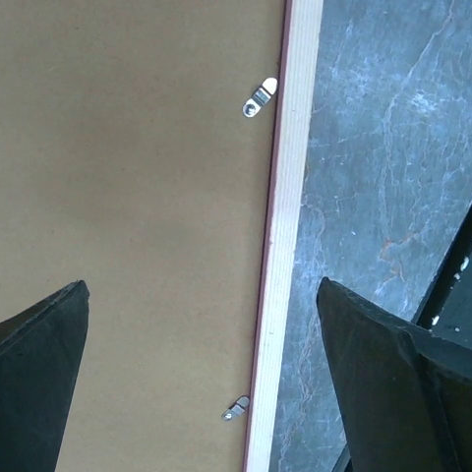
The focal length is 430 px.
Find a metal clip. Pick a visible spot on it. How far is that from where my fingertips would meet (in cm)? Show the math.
Where the fingertips would meet: at (203, 290), depth ≈ 14.9 cm
Metal clip: at (262, 95), depth ≈ 22.3 cm
Ahead = object depth - fingertip depth = 22.3 - 14.9 = 7.4 cm
Right of the fingertips ≈ 3.0 cm
Down from the fingertips ≈ -9.3 cm
Total distance = sqrt(ahead^2 + right^2 + down^2) = sqrt(7.4^2 + 3.0^2 + (-9.3)^2) = 12.3 cm
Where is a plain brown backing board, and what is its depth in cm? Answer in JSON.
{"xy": [27, 152], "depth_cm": 22.7}
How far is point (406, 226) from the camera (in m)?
0.261
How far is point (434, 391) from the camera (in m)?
0.073
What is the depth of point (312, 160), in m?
0.246
